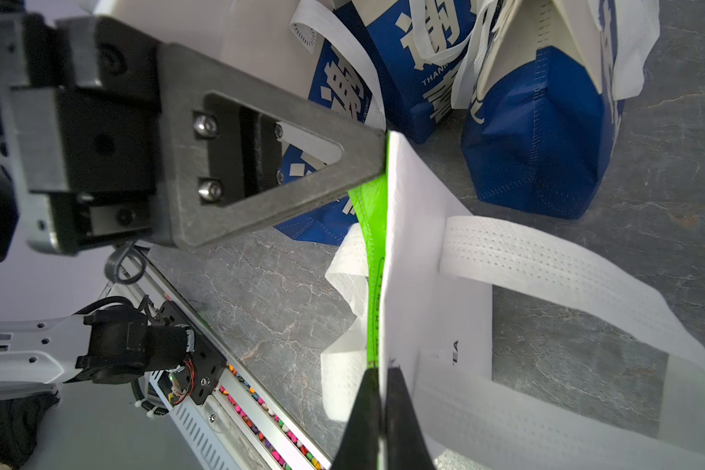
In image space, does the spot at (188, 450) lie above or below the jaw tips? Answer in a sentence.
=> The spot at (188, 450) appears below the jaw tips in the image.
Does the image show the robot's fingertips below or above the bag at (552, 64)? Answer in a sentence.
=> The robot's fingertips appear below the bag at (552, 64) in the image.
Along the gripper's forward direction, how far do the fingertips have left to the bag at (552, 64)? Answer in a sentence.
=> The forward offset of the bag at (552, 64) from the gripper's fingertips along the gripper's pointing direction is 161 millimetres.
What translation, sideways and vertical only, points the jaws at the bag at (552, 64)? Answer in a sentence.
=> Aiming the tool tip at the bag at (552, 64) without moving forward requires 121 millimetres right and 99 millimetres up.
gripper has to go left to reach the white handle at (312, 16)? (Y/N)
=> Y
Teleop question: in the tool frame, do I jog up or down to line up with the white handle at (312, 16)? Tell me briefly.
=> Move up.
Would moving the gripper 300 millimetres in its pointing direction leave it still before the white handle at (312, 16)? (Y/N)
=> N
